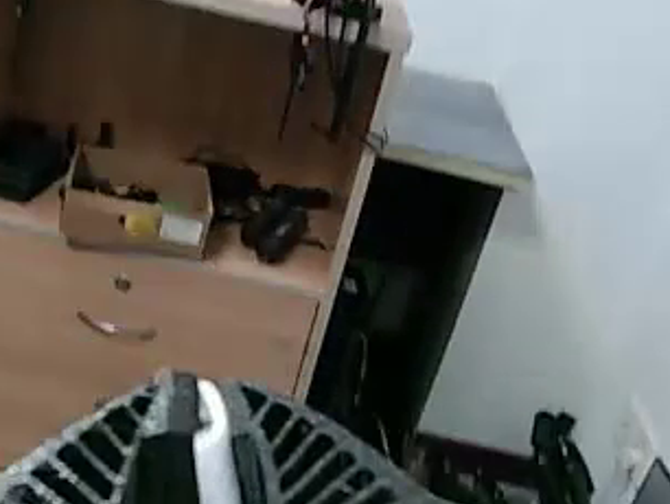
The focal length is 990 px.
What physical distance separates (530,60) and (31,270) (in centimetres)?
98.6

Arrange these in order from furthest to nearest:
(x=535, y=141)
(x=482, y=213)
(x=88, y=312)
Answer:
(x=535, y=141) > (x=482, y=213) > (x=88, y=312)

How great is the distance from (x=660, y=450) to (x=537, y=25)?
0.74m

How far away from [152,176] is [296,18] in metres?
0.36

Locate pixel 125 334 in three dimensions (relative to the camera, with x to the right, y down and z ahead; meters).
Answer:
(-0.272, 0.107, 1.280)

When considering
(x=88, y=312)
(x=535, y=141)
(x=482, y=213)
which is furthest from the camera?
(x=535, y=141)

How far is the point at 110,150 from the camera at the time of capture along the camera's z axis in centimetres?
141.8

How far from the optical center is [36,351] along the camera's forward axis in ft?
4.21

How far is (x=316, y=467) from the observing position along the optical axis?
4.28 inches

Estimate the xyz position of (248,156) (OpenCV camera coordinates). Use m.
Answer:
(-0.123, -0.136, 1.414)

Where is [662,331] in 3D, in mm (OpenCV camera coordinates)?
(521, 127, 1663)

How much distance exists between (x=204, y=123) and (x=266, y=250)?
0.21 meters

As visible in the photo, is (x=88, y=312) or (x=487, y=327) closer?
(x=88, y=312)

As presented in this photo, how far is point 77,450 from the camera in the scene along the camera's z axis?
0.367ft

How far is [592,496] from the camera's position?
5.857ft

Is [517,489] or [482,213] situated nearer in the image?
[482,213]

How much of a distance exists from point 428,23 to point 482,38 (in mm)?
101

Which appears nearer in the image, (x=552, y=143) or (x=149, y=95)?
(x=149, y=95)

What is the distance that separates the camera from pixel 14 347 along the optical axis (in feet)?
4.21

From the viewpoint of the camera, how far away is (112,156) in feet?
4.64

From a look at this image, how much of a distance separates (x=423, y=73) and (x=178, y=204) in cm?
66.0

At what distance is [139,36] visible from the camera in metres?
1.36

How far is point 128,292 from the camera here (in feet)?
4.13
